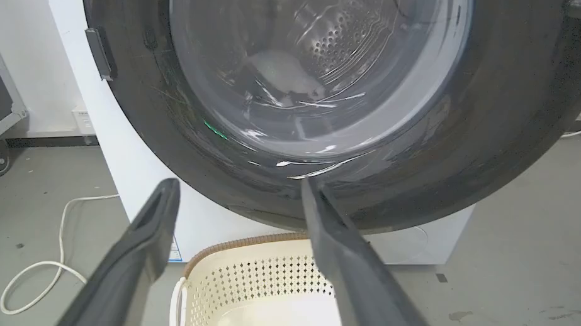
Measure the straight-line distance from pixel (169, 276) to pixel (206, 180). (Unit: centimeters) 30.0 cm
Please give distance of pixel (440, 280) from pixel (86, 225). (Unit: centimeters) 84.9 cm
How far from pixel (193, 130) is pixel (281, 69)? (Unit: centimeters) 15.4 cm
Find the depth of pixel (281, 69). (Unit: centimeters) 44.6 cm
